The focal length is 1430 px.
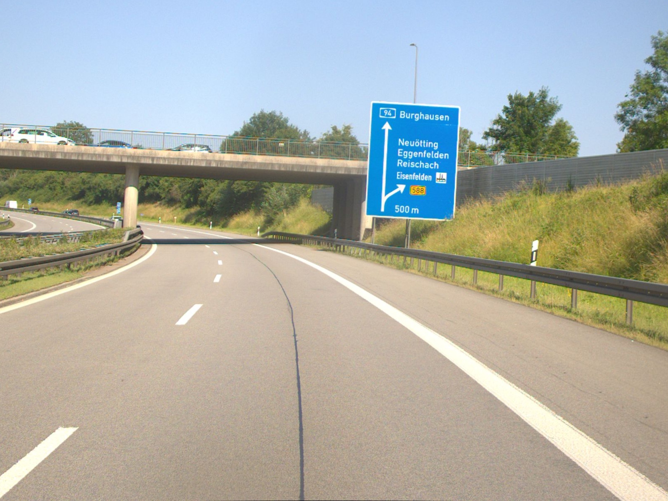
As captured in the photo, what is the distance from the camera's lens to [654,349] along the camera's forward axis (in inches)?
694

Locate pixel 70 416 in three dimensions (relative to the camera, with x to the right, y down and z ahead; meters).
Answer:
(-2.13, 1.34, 11.57)

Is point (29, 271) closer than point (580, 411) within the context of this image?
No

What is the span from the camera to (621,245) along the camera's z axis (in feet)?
131

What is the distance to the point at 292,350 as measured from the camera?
17509 millimetres

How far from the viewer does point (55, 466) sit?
9183 mm

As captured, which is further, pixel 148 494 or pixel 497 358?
pixel 497 358

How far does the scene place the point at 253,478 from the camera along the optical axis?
8.68m

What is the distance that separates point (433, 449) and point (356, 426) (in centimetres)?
127

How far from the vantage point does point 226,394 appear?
511 inches

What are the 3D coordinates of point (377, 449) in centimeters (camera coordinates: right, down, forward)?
(29, 135, 976)

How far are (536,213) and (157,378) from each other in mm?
45768

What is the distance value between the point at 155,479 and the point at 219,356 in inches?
321

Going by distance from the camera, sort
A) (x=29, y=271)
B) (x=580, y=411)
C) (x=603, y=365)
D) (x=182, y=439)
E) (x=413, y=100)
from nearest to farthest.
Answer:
(x=182, y=439)
(x=580, y=411)
(x=603, y=365)
(x=29, y=271)
(x=413, y=100)

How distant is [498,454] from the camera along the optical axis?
974cm

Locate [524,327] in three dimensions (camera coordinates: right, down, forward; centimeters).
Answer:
(282, 113, 2126)

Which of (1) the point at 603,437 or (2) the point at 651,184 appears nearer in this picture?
(1) the point at 603,437

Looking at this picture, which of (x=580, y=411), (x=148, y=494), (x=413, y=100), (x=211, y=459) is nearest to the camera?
(x=148, y=494)

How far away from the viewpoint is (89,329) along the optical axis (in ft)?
69.6

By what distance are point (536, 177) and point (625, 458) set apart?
60.9 meters

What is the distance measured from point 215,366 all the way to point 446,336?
15.3 feet

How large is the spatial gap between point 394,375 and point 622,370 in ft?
8.14

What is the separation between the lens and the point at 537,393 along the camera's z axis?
13109 mm
